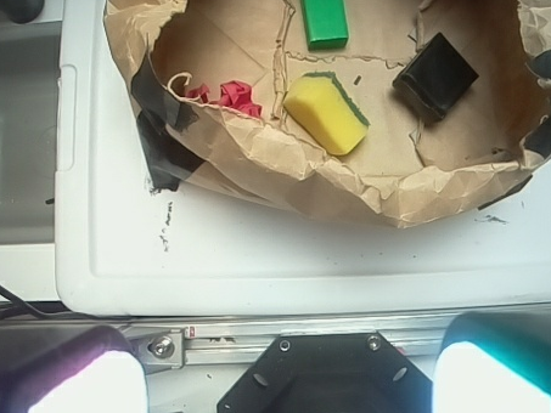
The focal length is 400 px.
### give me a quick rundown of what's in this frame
A crumpled brown paper bag lies open on a white surface, holding a green block, a yellow and green sponge, a black box and a crumpled red item. Below it there's a metal rail and a black bracket-like part. Two bright glowing shapes sit at the lower left and right, probably the gripper's fingers.

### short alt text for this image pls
Looking into an open brown paper bag with a sponge, a green block, a black box and a crumpled red item inside.

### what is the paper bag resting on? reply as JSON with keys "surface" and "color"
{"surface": "smooth flat panel or tray with a raised rim", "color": "white"}

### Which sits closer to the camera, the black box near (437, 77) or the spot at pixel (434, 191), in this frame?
The spot at pixel (434, 191)

